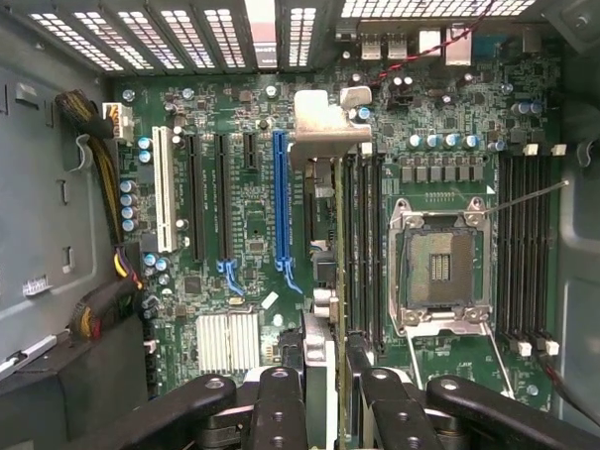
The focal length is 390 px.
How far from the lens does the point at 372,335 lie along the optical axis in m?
0.290

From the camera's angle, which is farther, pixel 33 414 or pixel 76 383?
pixel 76 383

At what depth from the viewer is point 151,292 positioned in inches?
11.15

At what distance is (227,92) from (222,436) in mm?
234

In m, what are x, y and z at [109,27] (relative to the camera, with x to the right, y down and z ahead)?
(-0.096, -0.100, 0.194)

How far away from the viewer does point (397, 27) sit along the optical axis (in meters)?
0.249

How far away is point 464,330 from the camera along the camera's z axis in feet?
0.923

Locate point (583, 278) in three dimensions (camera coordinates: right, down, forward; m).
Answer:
(0.198, 0.037, 0.270)

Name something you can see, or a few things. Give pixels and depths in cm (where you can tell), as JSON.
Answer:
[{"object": "open CPU socket", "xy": [439, 266], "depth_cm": 28.8}, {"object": "gpu", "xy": [324, 272]}]

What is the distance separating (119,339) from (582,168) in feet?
1.072

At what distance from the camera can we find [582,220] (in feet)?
0.896

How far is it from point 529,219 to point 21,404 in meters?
0.319

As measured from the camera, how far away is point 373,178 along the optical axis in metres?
0.279

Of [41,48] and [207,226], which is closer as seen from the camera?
[41,48]

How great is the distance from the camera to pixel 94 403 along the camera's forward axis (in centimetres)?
19.7

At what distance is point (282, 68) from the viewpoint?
0.877ft

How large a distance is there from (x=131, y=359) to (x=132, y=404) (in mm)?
29

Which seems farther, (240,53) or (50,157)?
(240,53)
